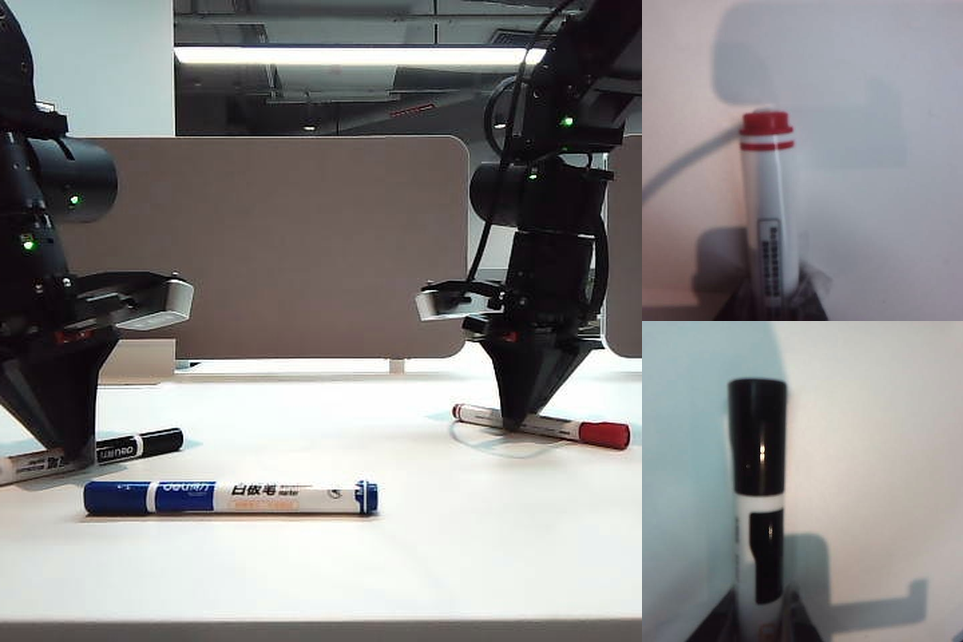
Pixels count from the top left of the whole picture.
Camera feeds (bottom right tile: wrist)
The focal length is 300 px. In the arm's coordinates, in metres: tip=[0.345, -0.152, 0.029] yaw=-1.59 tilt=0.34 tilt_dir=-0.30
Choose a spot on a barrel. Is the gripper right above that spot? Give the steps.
Barrel: at (758, 522)
Where the gripper would land: (760, 604)
Error right in the picture: about -0.001 m
Error up in the picture: about 0.028 m
Picture right, in the arm's axes = (cos(yaw), sin(yaw)) = (cos(-1.59), sin(-1.59)) = (-0.019, -1.000)
Picture up, in the arm's axes = (-sin(yaw), cos(yaw)) = (1.000, -0.019)
Move = error right * picture right + error up * picture up = -0.001 * (-0.019, -1.000) + 0.028 * (1.000, -0.019) = (0.028, 0.000) m
New position = tip + move = (0.345, -0.152) + (0.028, 0.000) = (0.373, -0.152) m
Distance to move = sqrt(0.028^2 + 0.000^2) = 0.028 m
Lined up (within 0.02 m)? 0.028 >= 0.02, so no
